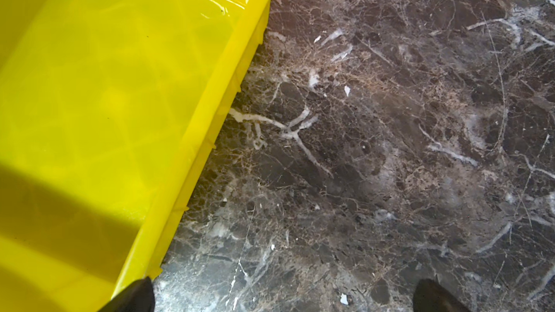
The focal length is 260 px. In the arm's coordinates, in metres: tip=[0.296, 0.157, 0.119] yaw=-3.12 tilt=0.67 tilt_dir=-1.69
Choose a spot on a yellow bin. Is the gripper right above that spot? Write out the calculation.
Yellow bin: at (89, 14)
Where the gripper would land: (267, 241)
Gap right in the image ≈ -0.138 m
Gap up in the image ≈ 0.156 m
Image right, in the arm's axes = (cos(yaw), sin(yaw)) = (cos(-3.12), sin(-3.12)) = (-1.000, -0.022)
Image up, in the arm's axes = (-sin(yaw), cos(yaw)) = (0.022, -1.000)
Move = gap right × image right + gap up × image up = -0.138 × (-1.000, -0.022) + 0.156 × (0.022, -1.000) = (0.141, -0.153) m
Target = tip + move = (0.296, 0.157) + (0.141, -0.153) = (0.437, 0.004) m
Length of the move = √(0.141² + (-0.153)²) = 0.208 m
Lined up (within 0.02 m)? 0.208 ≥ 0.02, so no
